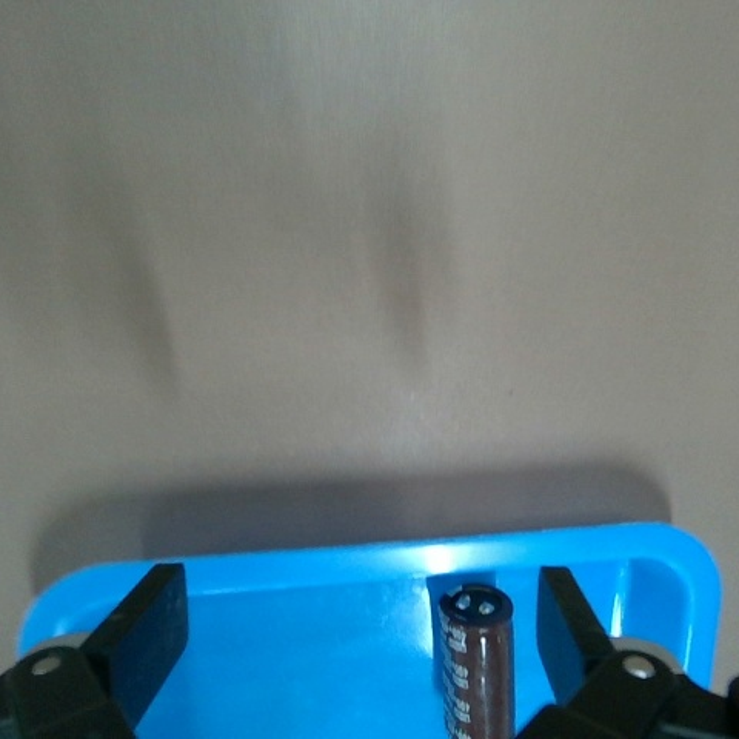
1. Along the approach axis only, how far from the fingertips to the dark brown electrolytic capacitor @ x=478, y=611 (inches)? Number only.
3
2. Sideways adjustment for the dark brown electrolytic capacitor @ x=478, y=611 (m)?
0.04 right
